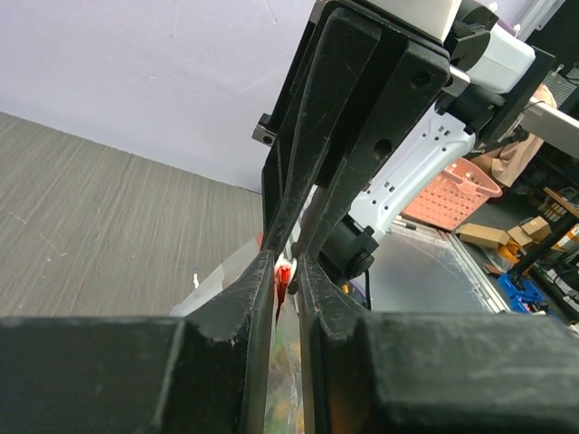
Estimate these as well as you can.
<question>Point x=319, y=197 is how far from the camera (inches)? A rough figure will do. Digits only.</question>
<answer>7</answer>
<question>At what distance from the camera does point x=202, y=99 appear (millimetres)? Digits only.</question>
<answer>684</answer>
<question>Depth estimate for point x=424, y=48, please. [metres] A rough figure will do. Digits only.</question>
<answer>0.14</answer>
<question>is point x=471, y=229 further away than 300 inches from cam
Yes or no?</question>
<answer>No</answer>
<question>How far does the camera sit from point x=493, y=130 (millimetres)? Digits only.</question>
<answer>453</answer>
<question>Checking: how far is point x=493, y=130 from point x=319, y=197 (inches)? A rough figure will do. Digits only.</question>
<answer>15</answer>
